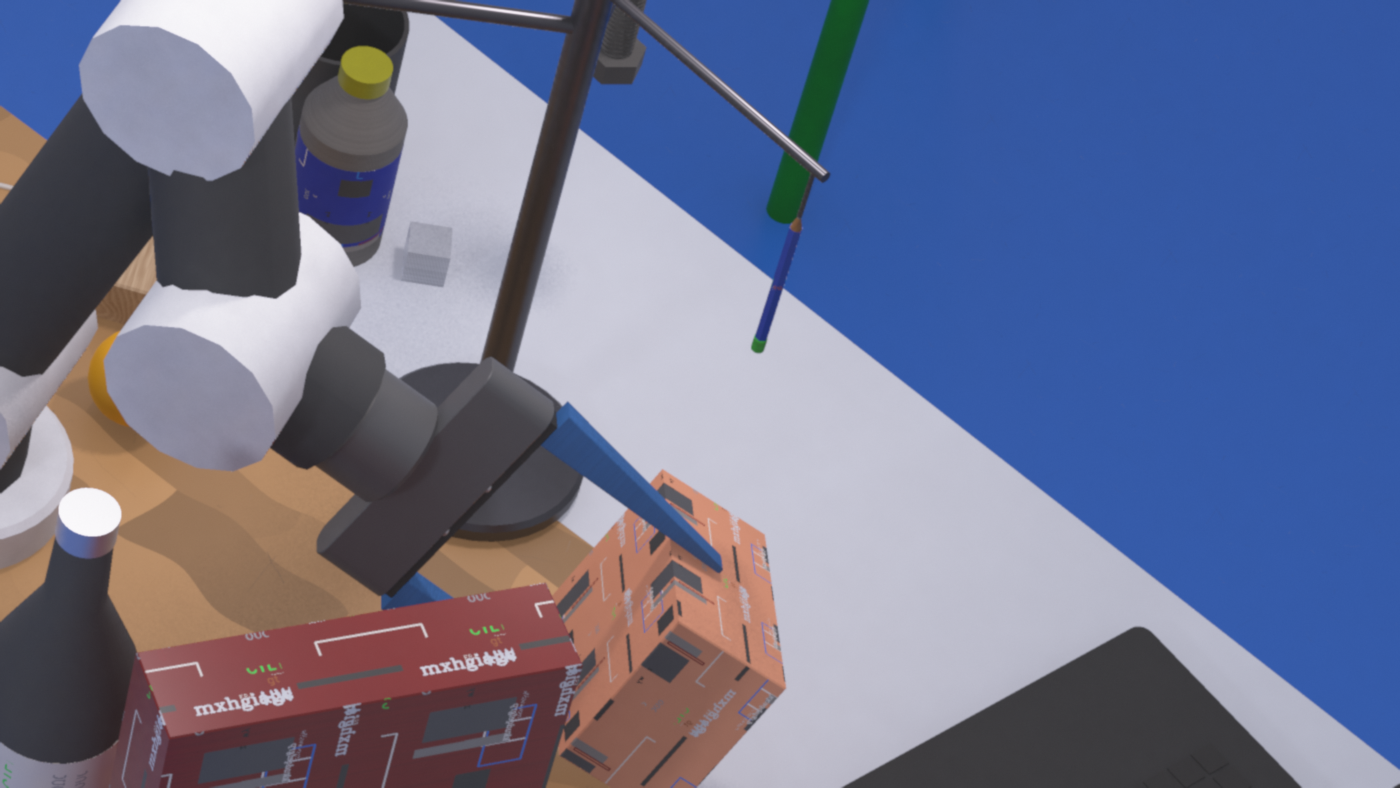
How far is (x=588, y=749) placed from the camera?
263.8 centimetres

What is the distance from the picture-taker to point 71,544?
245.8cm

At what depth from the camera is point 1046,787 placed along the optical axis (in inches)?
112.13

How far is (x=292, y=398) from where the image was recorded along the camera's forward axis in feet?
8.408

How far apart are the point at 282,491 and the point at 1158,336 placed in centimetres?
127.8

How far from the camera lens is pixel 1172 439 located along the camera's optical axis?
3.946m

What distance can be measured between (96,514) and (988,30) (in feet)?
6.116

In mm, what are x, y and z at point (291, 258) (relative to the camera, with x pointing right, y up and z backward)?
(-205, 68, -2562)

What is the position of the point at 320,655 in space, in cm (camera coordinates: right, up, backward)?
(-18.1, -12.5, -244.1)

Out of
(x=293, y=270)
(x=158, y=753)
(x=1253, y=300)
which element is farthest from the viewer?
(x=1253, y=300)

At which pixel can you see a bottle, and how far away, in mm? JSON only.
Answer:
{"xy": [351, 152], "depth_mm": 2942}

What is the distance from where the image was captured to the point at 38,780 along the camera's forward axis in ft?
8.384

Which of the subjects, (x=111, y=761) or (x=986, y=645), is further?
(x=986, y=645)

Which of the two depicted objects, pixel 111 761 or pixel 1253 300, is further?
pixel 1253 300

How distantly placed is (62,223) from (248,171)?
13.3 centimetres

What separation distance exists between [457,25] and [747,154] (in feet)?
0.840

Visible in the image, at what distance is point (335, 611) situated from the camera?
2.842 metres

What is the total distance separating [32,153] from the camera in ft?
9.925

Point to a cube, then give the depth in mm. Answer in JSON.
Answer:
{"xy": [427, 254], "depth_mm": 3002}
